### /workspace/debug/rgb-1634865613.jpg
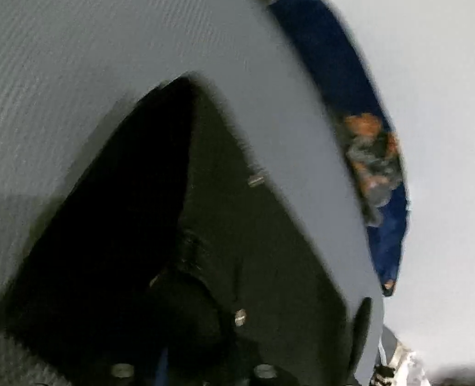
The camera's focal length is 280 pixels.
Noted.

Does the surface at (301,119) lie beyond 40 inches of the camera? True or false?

false

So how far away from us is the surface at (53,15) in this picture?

approx. 5.7 inches

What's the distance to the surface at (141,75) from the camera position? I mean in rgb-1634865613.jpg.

approx. 7.9 inches

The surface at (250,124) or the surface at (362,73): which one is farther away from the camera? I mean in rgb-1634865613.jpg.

the surface at (362,73)

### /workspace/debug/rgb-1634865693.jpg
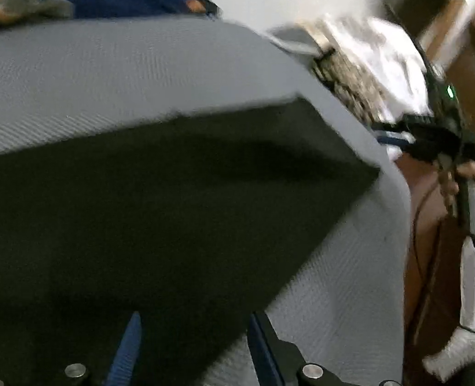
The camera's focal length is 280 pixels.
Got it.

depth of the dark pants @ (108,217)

approx. 7.7 inches

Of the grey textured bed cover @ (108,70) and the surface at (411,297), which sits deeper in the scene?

the surface at (411,297)

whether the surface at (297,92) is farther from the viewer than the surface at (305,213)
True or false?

true

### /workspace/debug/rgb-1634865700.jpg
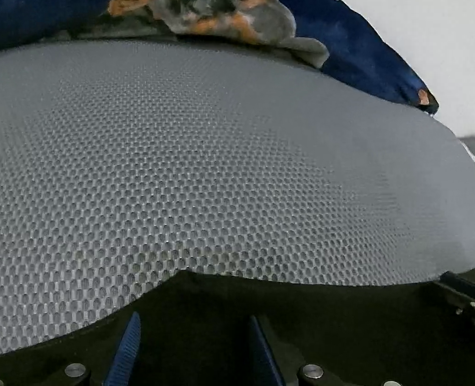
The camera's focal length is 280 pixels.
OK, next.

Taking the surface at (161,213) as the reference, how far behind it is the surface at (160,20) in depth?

approx. 5.0 inches

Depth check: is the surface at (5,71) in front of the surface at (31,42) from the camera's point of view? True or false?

true

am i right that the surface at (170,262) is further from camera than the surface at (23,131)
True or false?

false

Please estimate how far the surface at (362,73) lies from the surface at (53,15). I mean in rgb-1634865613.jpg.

approx. 18.9 inches

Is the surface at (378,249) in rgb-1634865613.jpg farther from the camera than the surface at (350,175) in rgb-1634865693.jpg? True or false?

true

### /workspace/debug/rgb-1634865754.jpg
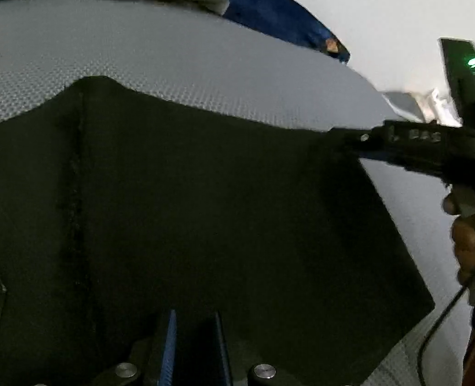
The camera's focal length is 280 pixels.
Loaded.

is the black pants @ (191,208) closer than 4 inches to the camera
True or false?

false

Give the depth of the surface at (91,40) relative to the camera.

approx. 9.4 inches

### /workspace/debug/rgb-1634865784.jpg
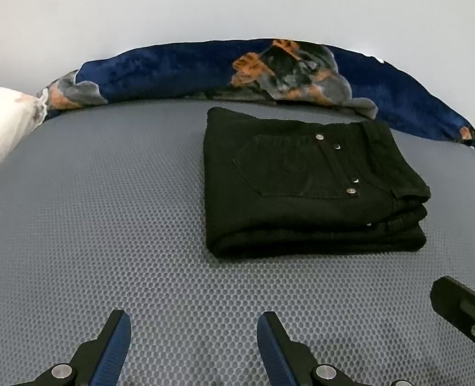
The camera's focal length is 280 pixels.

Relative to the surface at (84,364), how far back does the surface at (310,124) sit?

approx. 12.8 inches

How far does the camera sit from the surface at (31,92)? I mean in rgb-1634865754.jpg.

approx. 6.5 inches

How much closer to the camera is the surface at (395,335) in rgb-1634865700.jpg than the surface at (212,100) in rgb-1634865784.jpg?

15.0 inches

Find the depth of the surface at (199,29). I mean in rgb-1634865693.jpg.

approx. 20.6 inches

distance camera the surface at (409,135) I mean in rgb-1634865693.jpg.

approx. 15.3 inches

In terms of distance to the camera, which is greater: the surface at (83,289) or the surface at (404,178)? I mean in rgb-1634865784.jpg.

the surface at (404,178)

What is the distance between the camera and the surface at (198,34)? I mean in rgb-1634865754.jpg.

approx. 13.4 inches

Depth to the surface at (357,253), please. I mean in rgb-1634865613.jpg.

approx. 22.7 inches

